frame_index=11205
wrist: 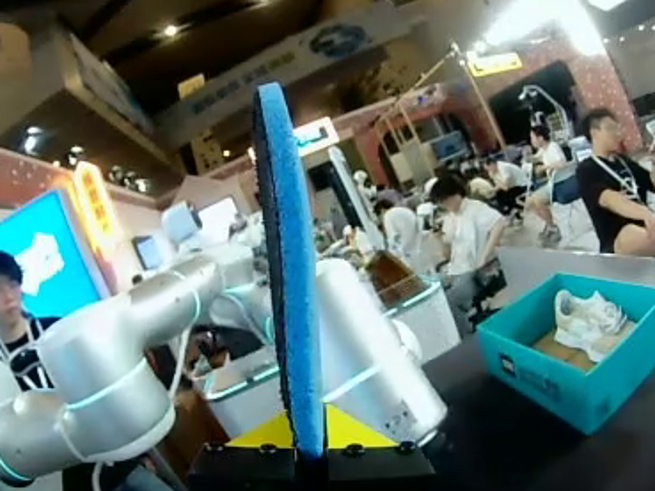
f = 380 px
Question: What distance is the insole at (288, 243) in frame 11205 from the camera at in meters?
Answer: The depth is 0.08 m.

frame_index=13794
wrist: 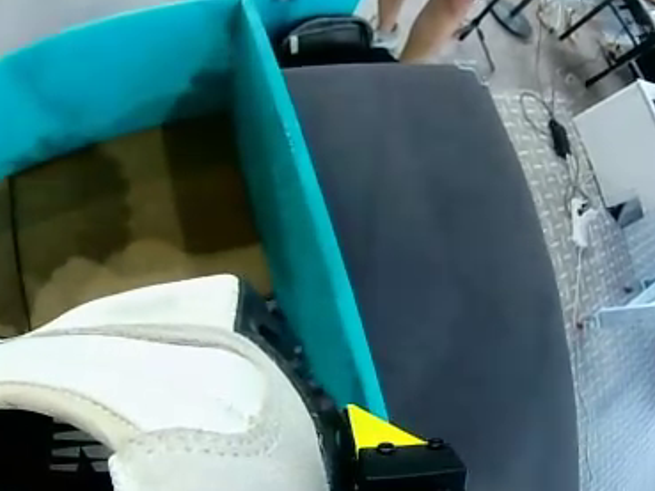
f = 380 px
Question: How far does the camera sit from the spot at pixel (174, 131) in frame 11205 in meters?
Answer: 6.76 m.

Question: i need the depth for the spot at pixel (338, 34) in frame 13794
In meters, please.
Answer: 0.86 m, roughly.

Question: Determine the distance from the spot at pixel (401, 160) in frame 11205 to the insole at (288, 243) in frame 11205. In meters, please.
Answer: About 6.98 m, straight-line.

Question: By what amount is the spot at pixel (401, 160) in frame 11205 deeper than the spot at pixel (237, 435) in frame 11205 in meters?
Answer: It's 5.30 m farther away.

